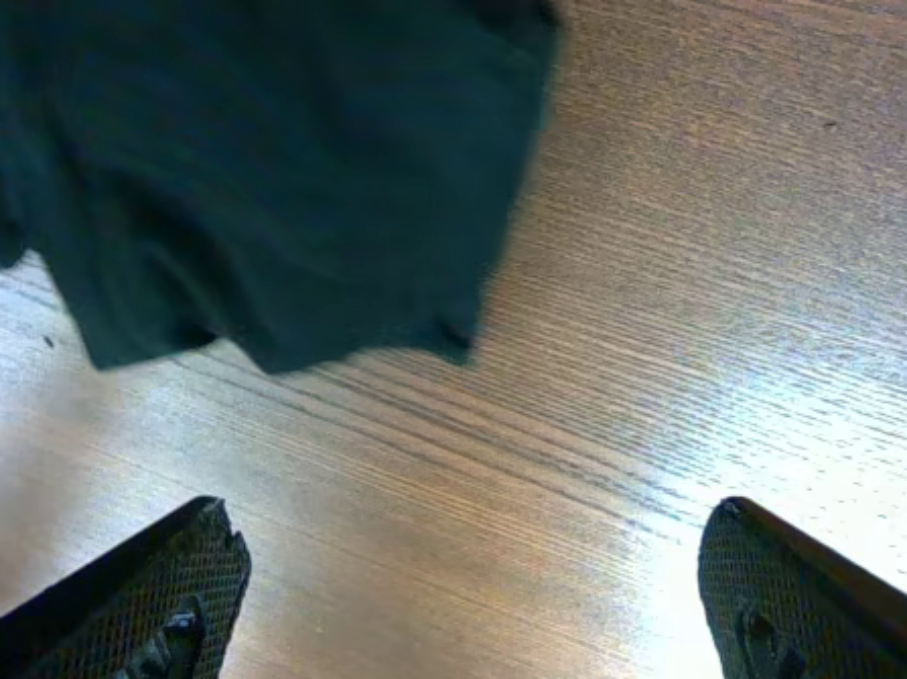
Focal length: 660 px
Prompt: What is the fingertip distance to the dark cloth @ (x=246, y=155)?
Response: 166 mm

